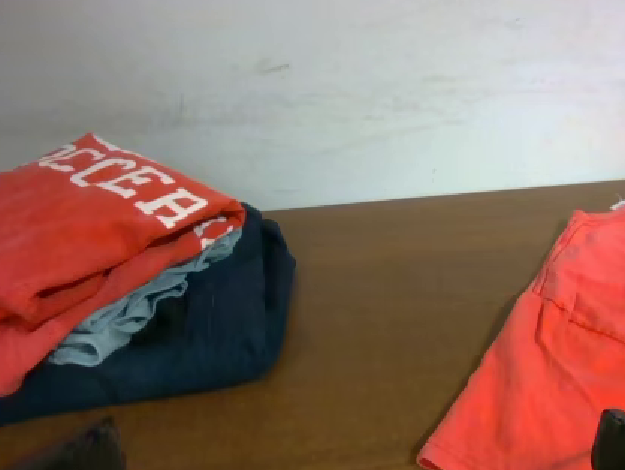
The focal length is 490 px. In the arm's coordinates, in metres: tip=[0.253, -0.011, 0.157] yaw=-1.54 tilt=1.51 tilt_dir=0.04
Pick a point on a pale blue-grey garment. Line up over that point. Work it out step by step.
Pale blue-grey garment: pixel (99, 337)
Spot straight below the gripper: below the image
Gap right in the image ≈ -0.178 m
Gap up in the image ≈ 0.184 m
Image right, in the arm's axes = (cos(yaw), sin(yaw)) = (cos(-1.54), sin(-1.54)) = (0.031, -1.000)
Image up, in the arm's axes = (-sin(yaw), cos(yaw)) = (1.000, 0.031)
Move = gap right × image right + gap up × image up = -0.178 × (0.031, -1.000) + 0.184 × (1.000, 0.031) = (0.178, 0.184) m
New position = tip + move = (0.253, -0.011) + (0.178, 0.184) = (0.431, 0.173) m
Length of the move = √(0.178² + 0.184²) = 0.256 m
Lined up before the move (within 0.02 m)? 0.256 ≥ 0.02, so no
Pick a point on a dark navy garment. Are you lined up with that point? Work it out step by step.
Dark navy garment: pixel (205, 348)
Spot straight below the gripper: below the image
Gap right in the image ≈ -0.116 m
Gap up in the image ≈ 0.197 m
Image right, in the arm's axes = (cos(yaw), sin(yaw)) = (cos(-1.54), sin(-1.54)) = (0.031, -1.000)
Image up, in the arm's axes = (-sin(yaw), cos(yaw)) = (1.000, 0.031)
Move = gap right × image right + gap up × image up = -0.116 × (0.031, -1.000) + 0.197 × (1.000, 0.031) = (0.193, 0.122) m
New position = tip + move = (0.253, -0.011) + (0.193, 0.122) = (0.446, 0.111) m
Length of the move = √(0.193² + 0.122²) = 0.228 m
Lined up (within 0.02 m)? 0.228 ≥ 0.02, so no
